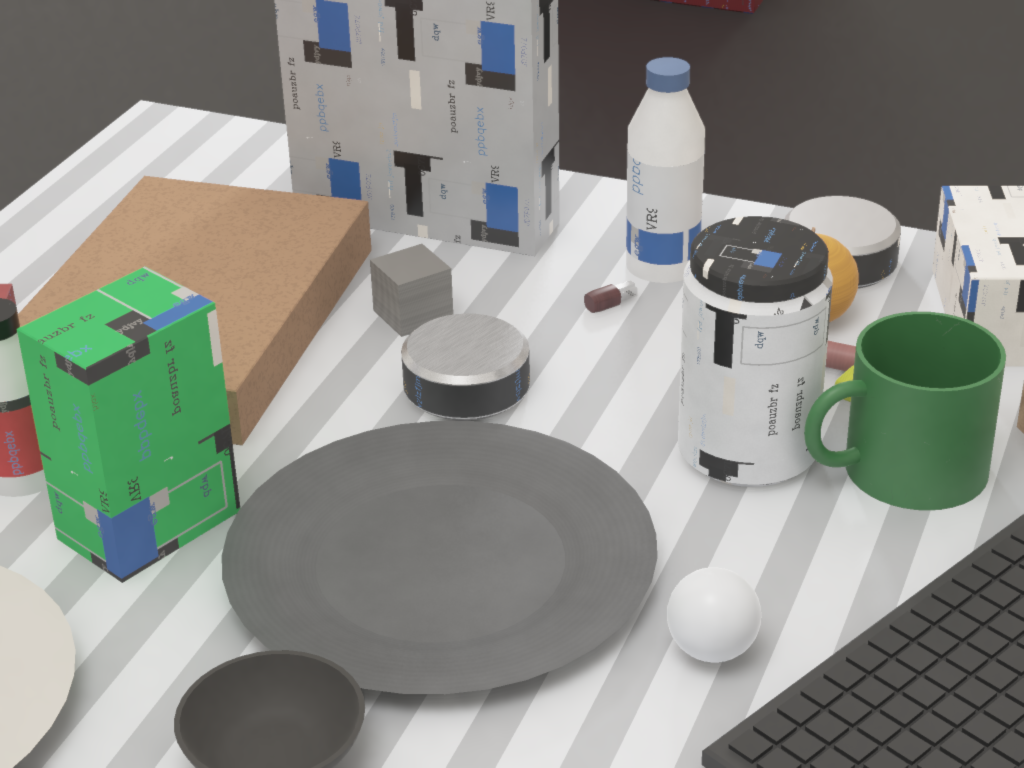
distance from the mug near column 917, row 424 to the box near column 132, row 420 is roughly forty-six centimetres
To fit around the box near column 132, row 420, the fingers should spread eleven centimetres.
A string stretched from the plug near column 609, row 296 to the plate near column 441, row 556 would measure thirty centimetres.
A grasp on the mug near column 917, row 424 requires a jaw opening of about eleven centimetres.
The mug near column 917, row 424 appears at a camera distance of one hundred fourteen centimetres.
